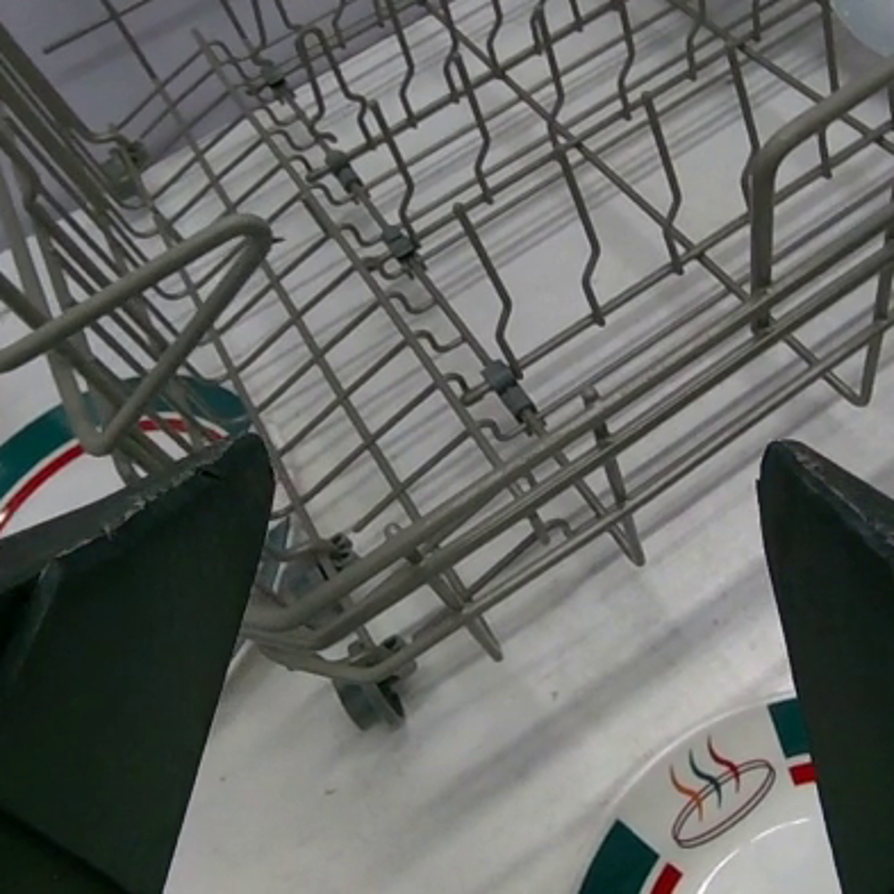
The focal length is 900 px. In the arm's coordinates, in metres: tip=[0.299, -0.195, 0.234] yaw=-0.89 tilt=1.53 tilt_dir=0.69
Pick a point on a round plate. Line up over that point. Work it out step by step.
Round plate: at (42, 474)
Spot straight below the gripper: (652, 766)
Gap right in the picture ≈ -0.302 m
Gap up in the picture ≈ 0.147 m
Picture right, in the arm's axes = (cos(yaw), sin(yaw)) = (cos(-0.89), sin(-0.89)) = (0.629, -0.777)
Picture up, in the arm's axes = (-sin(yaw), cos(yaw)) = (0.777, 0.629)
Move = gap right × picture right + gap up × picture up = -0.302 × (0.629, -0.777) + 0.147 × (0.777, 0.629) = (-0.076, 0.327) m
Goal = tip + move = (0.299, -0.195) + (-0.076, 0.327) = (0.223, 0.132) m
Length of the move = √((-0.076)² + 0.327²) = 0.336 m
Lined up before moving (within 0.02 m)? 0.336 ≥ 0.02, so no
